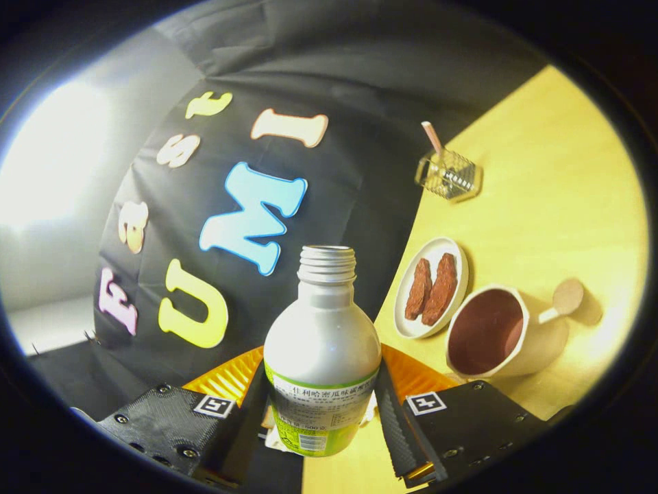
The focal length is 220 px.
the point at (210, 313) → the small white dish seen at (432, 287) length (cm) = 67.3
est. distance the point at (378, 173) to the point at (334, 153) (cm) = 16.6
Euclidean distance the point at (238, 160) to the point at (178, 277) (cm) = 53.0
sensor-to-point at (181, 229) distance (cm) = 68.7
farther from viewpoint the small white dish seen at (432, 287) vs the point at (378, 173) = point at (378, 173)
